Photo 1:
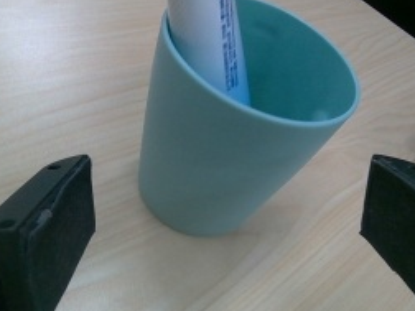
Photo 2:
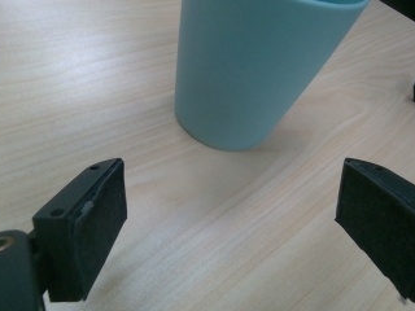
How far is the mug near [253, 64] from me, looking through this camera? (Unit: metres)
About 0.126 m from the camera.
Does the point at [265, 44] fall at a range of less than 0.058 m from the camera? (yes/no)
no
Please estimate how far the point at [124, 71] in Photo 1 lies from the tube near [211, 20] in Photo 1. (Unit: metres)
Roughly 0.159 m.
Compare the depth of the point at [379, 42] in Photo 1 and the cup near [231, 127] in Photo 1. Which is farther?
The farther one is the point at [379, 42] in Photo 1.
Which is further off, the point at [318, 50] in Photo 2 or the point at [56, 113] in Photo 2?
The point at [56, 113] in Photo 2.
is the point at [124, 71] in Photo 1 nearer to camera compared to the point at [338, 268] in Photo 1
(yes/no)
no
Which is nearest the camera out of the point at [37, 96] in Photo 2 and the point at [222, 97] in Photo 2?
I'd say the point at [222, 97] in Photo 2.
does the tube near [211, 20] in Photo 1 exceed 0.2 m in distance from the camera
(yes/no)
no
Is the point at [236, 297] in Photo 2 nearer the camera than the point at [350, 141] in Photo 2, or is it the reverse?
The point at [236, 297] in Photo 2 sits closer.
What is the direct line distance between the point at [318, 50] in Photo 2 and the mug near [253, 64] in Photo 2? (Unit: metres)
They're about 0.029 m apart.
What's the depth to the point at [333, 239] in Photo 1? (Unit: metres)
0.229 m.
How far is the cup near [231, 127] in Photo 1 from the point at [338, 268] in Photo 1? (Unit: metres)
Straight line: 0.138 m.
